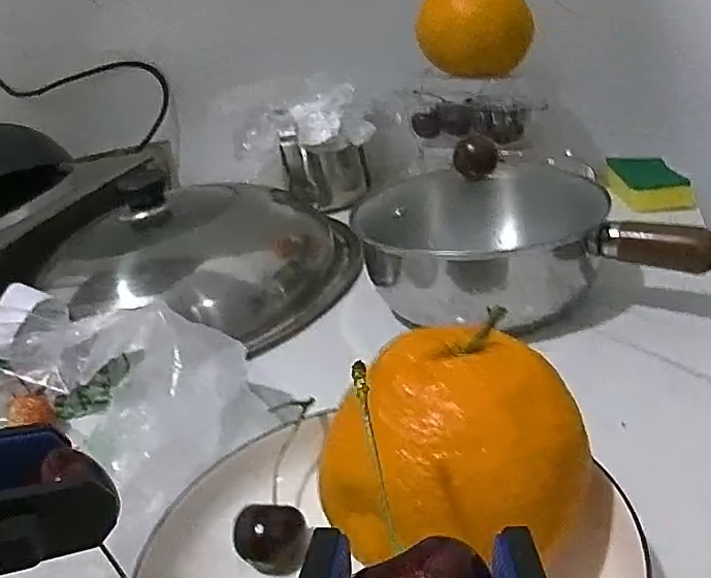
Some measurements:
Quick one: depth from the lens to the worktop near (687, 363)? 32.0 cm
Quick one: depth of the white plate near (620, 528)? 19.7 cm
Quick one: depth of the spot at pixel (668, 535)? 22.2 cm
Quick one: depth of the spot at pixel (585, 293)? 37.2 cm
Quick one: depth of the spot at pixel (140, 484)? 23.7 cm
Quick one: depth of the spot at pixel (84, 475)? 15.0 cm
